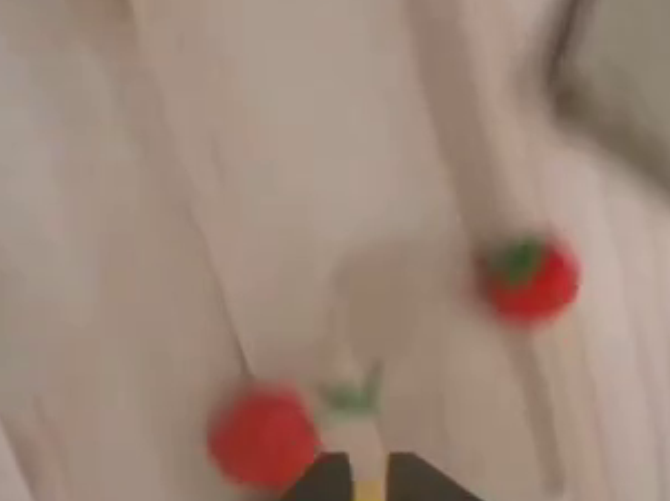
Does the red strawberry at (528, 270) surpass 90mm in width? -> nope
